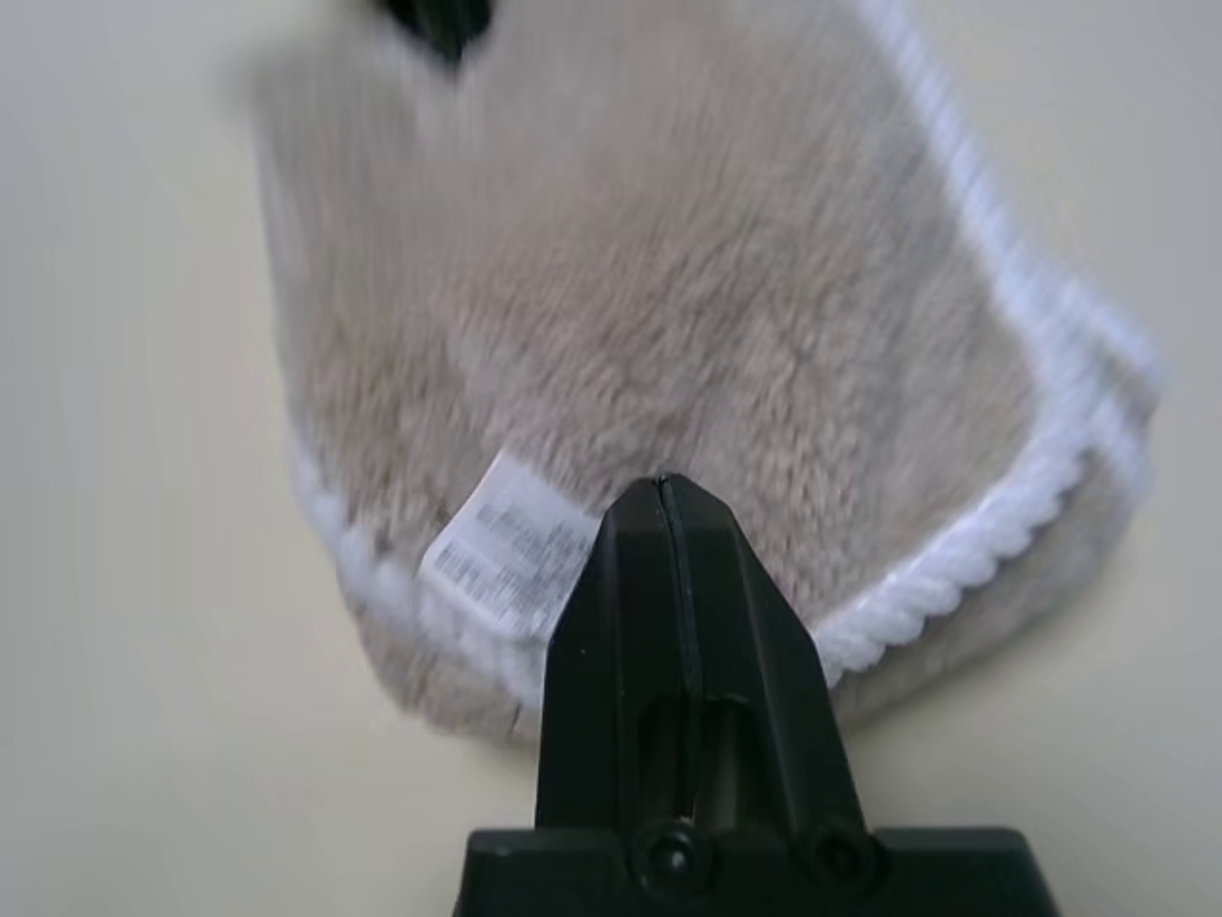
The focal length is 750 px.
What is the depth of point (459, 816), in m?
0.169
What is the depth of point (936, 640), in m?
0.137
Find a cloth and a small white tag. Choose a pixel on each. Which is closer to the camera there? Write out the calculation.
Cloth: pixel (697, 239), depth ~ 15.1 cm
Small white tag: pixel (510, 554), depth ~ 13.1 cm
Compare the depths: 13.1 < 15.1
Closer to the camera: small white tag
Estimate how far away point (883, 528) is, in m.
0.132
